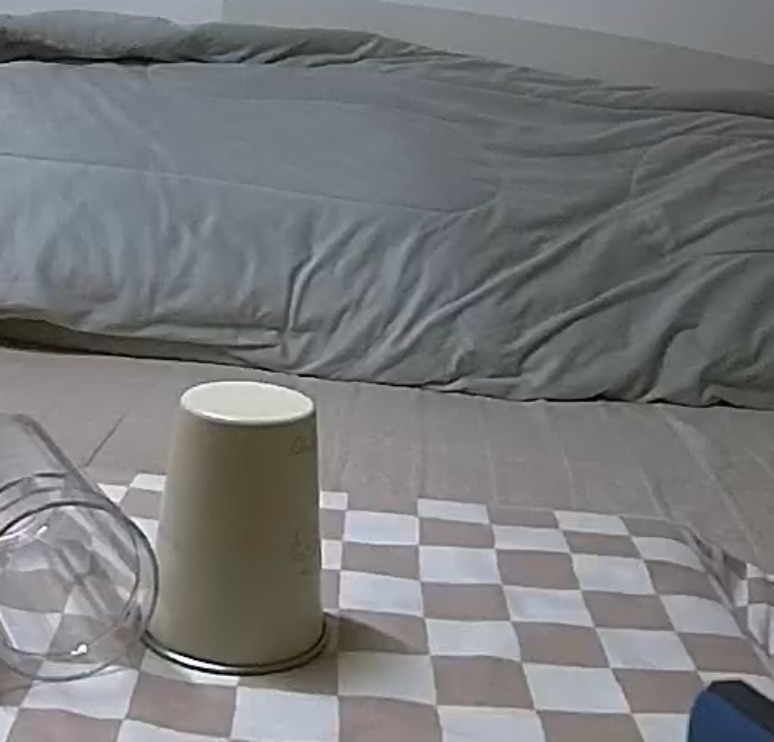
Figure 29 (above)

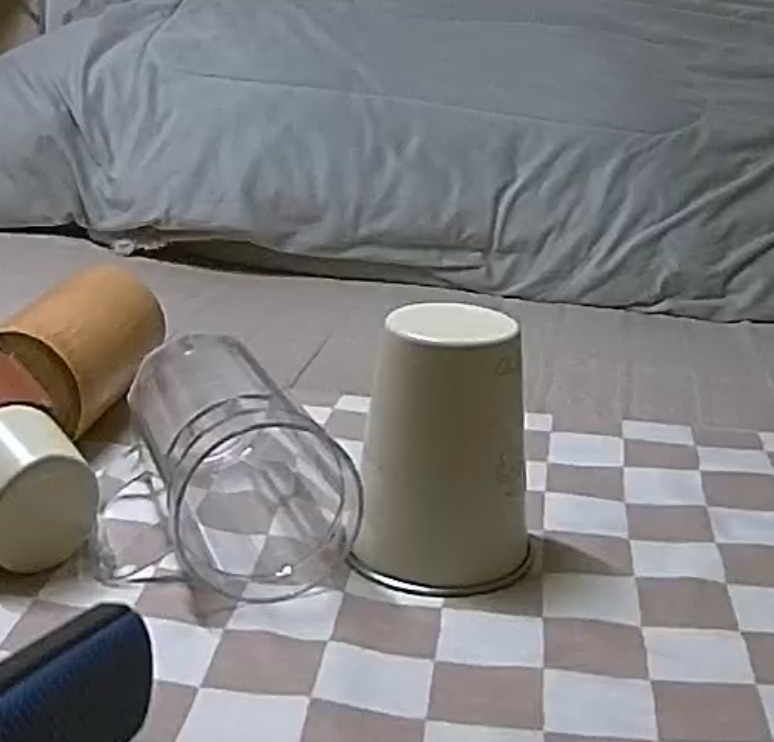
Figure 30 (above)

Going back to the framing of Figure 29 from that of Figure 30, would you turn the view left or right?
right

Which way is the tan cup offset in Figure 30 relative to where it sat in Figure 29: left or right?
right

